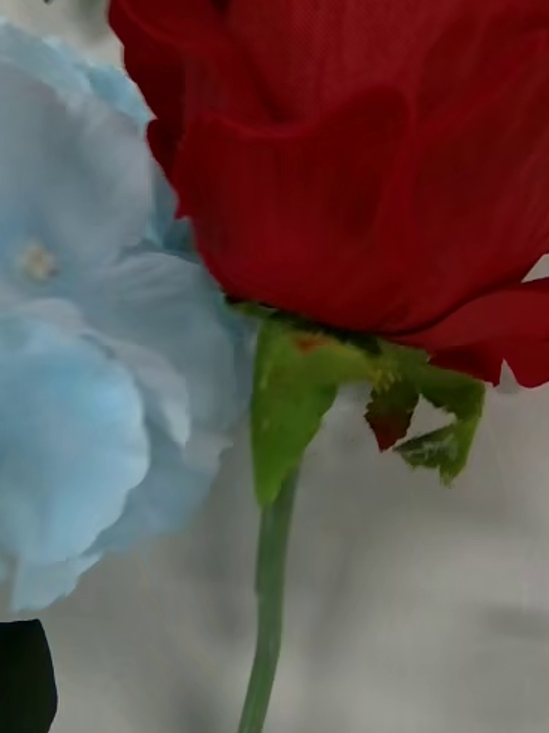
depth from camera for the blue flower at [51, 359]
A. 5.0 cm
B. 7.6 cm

B

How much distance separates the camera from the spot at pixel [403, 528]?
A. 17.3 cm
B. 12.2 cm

B

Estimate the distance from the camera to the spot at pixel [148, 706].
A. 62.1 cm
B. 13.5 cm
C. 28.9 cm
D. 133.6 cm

B

